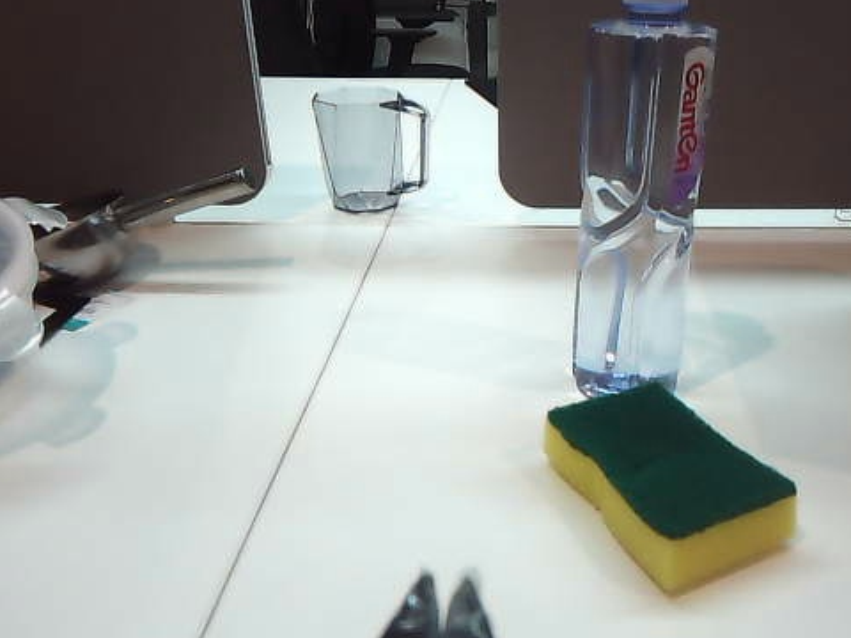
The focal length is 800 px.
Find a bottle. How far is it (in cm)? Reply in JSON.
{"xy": [644, 178], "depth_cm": 40.1}
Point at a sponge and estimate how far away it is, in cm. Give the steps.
Location: (671, 482)
Edge pixels: (604, 397), (749, 562)
Apparent size = sqrt((749 - 604)^2 + (562 - 397)^2) = 220 px
Real size: about 10.4 cm
Distance = focal length * real size / apparent size = 800 * 10.4 / 220 = 37.8 cm
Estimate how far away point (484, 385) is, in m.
0.48
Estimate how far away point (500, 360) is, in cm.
50.5
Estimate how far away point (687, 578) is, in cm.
32.9
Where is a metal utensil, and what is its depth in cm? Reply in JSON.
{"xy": [137, 213], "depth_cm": 59.5}
